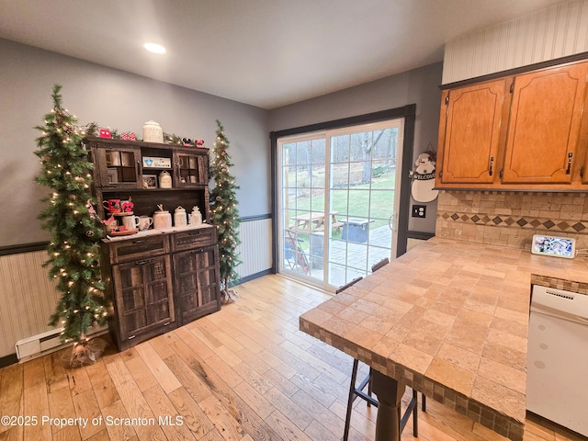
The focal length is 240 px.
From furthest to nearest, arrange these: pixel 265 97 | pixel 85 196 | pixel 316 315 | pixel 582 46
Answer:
pixel 265 97 > pixel 85 196 > pixel 582 46 > pixel 316 315

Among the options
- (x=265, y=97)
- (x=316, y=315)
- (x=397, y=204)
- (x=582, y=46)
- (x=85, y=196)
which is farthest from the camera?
(x=265, y=97)

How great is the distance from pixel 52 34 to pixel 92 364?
2.61m

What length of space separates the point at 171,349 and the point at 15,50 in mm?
2746

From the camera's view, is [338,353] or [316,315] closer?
[316,315]

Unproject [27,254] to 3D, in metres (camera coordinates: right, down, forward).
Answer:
(-2.25, 0.28, 2.06)

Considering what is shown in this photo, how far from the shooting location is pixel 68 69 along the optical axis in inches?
84.2

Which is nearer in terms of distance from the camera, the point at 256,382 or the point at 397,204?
the point at 256,382

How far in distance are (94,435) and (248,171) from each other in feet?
9.72

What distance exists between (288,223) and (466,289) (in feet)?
9.26

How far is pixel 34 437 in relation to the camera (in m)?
1.47

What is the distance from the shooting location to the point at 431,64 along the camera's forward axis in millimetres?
2268

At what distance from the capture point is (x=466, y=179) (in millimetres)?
1937

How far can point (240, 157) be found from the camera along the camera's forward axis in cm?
345

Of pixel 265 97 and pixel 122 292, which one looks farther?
pixel 265 97

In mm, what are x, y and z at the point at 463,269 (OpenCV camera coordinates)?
(1047, 304, 1506)

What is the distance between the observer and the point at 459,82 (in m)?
1.91

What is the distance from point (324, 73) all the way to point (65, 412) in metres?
3.43

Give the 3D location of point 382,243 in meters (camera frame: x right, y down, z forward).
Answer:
(1.03, 0.26, 2.83)

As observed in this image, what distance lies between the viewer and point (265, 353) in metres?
2.16

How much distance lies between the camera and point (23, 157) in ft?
6.58

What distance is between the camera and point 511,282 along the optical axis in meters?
1.31

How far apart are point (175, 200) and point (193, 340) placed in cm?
152
